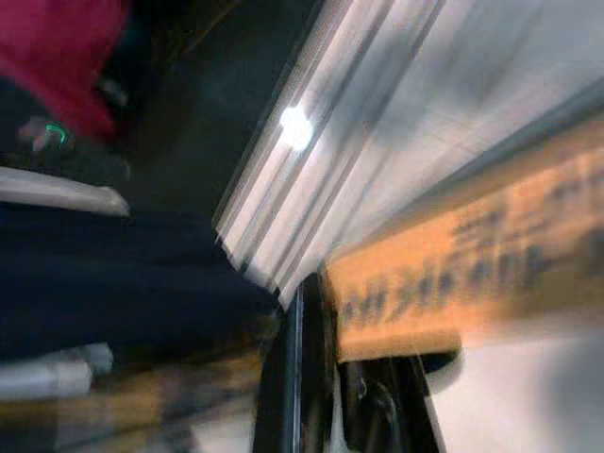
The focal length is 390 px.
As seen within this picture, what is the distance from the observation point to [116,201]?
0.548 meters

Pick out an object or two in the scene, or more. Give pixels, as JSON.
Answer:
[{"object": "waistband", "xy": [444, 264]}]

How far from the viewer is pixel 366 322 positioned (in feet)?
0.229

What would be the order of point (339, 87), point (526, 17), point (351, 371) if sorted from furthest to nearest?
point (339, 87) > point (526, 17) > point (351, 371)

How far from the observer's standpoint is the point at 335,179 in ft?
2.829

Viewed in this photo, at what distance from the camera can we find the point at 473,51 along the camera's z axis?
73.5cm

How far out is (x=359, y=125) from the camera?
842mm

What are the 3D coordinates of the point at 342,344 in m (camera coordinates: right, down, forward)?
(0.007, 0.023, 0.074)

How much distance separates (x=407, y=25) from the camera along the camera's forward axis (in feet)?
2.626

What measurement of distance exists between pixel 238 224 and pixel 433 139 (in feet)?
1.718

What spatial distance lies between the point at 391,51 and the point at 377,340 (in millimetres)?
861

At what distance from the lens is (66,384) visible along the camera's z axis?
6.73 inches

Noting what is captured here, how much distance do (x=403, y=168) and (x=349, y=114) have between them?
179 mm

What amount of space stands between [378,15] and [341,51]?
0.108 m

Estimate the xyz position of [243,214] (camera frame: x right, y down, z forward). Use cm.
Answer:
(-16.4, -2.8, 100.6)

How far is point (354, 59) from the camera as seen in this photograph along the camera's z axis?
0.861 metres

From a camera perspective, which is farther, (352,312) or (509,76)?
(509,76)
